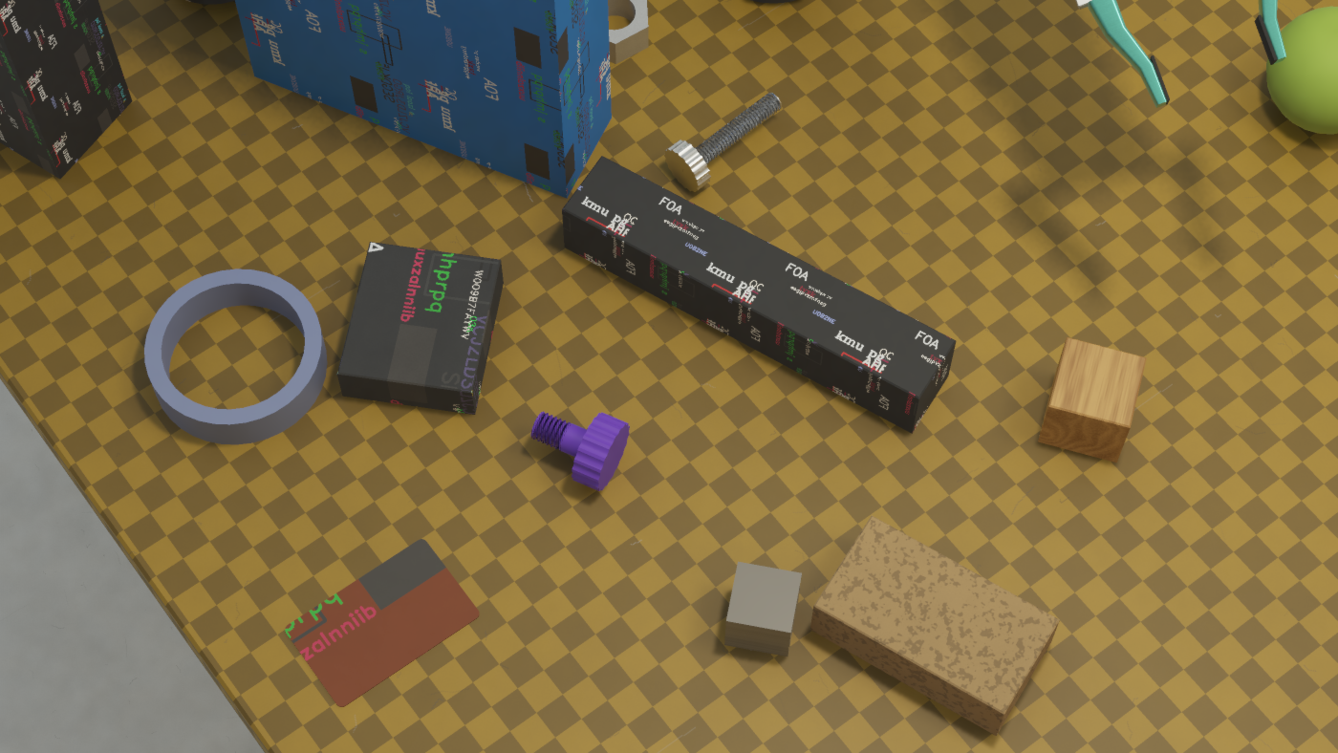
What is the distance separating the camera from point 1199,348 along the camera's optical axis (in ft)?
4.341

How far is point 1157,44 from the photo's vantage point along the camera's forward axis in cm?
141.6

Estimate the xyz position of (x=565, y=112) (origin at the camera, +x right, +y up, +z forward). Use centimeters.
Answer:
(-5.5, 14.0, 129.6)

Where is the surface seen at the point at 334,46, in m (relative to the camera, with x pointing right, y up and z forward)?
(-0.182, 0.180, 1.333)

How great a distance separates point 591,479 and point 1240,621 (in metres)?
0.341

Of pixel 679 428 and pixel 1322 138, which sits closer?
pixel 679 428

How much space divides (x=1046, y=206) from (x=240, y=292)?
17.62 inches

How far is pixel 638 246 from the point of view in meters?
1.303

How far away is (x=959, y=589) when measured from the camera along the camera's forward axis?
1.222 meters

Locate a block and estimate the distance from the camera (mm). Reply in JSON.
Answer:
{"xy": [1092, 399], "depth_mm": 1260}

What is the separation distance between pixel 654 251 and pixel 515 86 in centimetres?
11.4

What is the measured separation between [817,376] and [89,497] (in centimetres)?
39.0

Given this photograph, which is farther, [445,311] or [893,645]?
[445,311]

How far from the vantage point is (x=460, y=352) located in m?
1.290

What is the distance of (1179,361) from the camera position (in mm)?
1319

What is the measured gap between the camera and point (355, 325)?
4.256 ft

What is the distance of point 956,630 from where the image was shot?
121.1cm

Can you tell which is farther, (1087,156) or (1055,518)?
(1087,156)
